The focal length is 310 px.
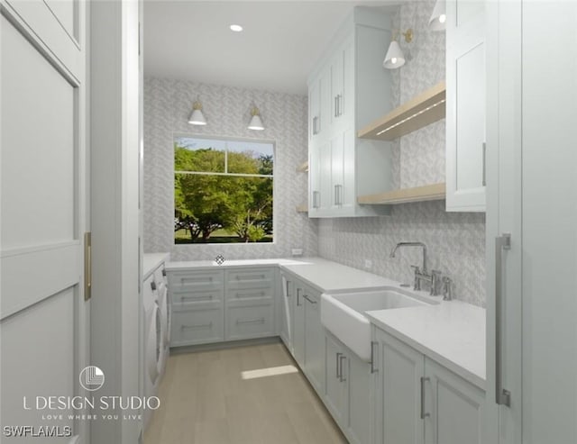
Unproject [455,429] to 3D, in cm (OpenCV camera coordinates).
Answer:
(56, 70, 105)

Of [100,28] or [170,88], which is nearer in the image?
[100,28]

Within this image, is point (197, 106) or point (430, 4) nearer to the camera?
point (430, 4)

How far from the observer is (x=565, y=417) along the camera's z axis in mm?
652

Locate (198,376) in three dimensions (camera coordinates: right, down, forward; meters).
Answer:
(-0.80, 1.38, 2.77)

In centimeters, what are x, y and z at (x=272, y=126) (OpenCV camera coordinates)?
(-21, -125, 408)

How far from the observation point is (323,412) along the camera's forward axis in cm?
224

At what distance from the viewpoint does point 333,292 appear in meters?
2.13

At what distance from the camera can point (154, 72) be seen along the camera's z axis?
3.54 meters

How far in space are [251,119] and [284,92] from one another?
58 centimetres

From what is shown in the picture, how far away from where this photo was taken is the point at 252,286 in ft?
11.3

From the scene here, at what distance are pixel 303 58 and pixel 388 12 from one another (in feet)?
3.19

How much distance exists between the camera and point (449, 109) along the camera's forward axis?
4.83 feet

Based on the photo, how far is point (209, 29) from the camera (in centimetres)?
273

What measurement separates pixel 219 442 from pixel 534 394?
1842 mm

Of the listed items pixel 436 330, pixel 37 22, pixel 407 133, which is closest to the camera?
pixel 37 22

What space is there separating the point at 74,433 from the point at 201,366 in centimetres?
230

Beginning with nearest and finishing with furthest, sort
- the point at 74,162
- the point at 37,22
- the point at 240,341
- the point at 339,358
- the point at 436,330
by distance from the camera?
the point at 37,22 < the point at 74,162 < the point at 436,330 < the point at 339,358 < the point at 240,341

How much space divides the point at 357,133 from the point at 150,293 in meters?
1.91

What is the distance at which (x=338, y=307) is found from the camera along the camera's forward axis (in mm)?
1823

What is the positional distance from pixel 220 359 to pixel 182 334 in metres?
0.48

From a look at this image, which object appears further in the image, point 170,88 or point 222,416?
point 170,88

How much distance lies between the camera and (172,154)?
3.72 metres
